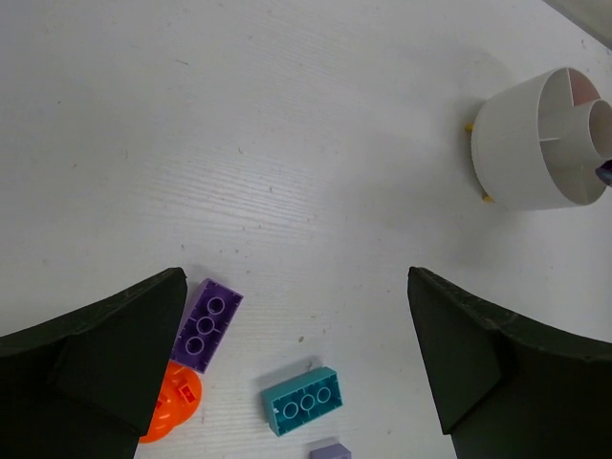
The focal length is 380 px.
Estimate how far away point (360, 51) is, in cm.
38.1
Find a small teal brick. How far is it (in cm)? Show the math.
Location: (309, 396)
Edges: (266, 415), (339, 385)
Size in pixels = √((339 − 266)² + (415 − 385)²) = 79 px
Actual size ≈ 6.7 cm
Depth = focal length × actual size ÷ size in pixels = 380 × 6.7 ÷ 79 = 32.2 cm
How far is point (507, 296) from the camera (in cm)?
47.2
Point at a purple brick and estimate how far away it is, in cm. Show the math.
Location: (215, 305)
Edges: (184, 364), (223, 286)
Size in pixels = √((223 − 184)² + (364 − 286)²) = 87 px
Actual size ≈ 6.2 cm
Depth = focal length × actual size ÷ size in pixels = 380 × 6.2 ÷ 87 = 27.1 cm
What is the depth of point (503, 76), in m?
0.489
